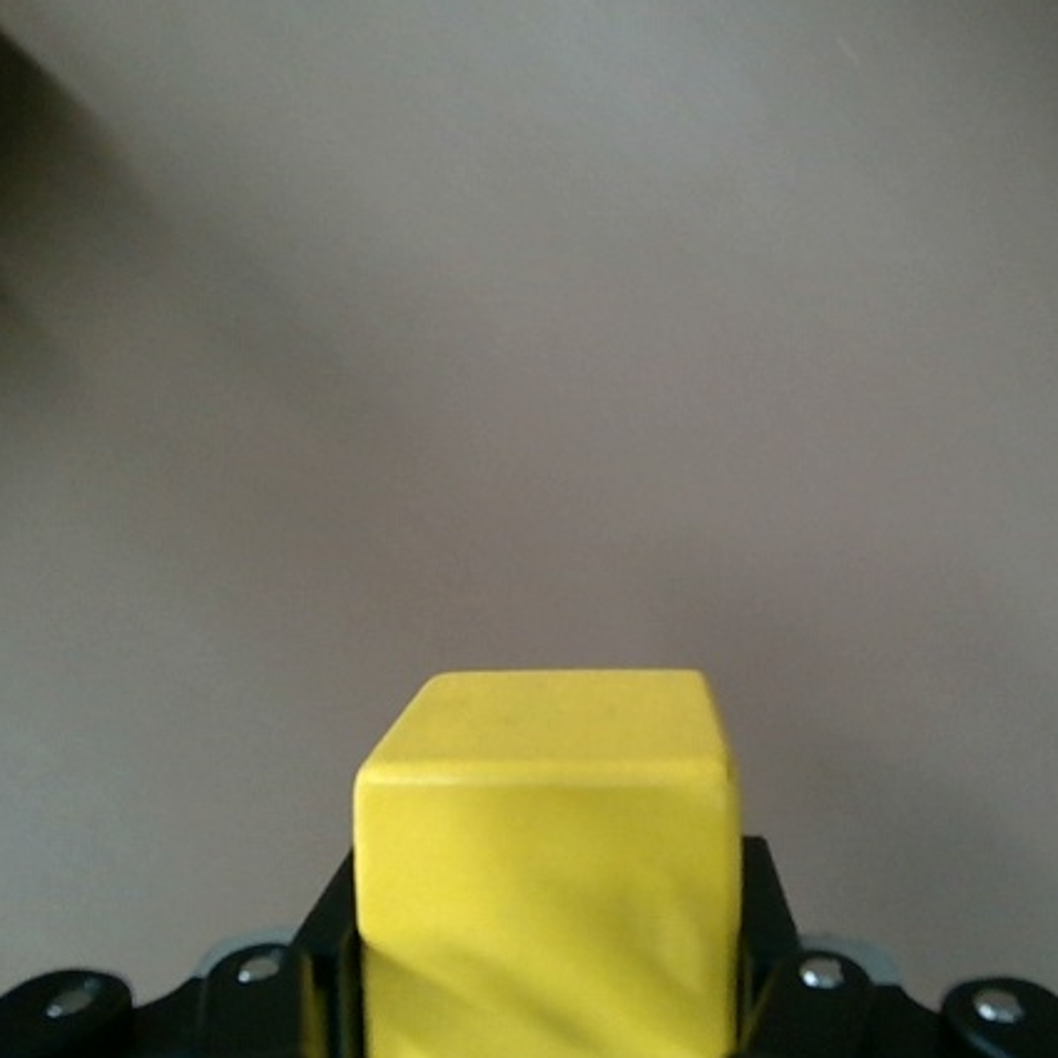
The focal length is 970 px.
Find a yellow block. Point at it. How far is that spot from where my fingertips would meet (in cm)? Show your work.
Where the fingertips would meet: at (570, 887), depth ≈ 16.4 cm
Yellow block: at (546, 817), depth ≈ 12.6 cm
Ahead = object depth - fingertip depth = 12.6 - 16.4 = -3.8 cm
Right of the fingertips ≈ -0.1 cm
Down from the fingertips ≈ -2.3 cm
Straight-line distance = √(ahead² + right² + down²) = √((-3.8)² + (-0.1)² + (-2.3)²) = 4.4 cm
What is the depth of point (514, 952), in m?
0.127
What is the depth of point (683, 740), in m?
0.137
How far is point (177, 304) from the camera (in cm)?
43.2
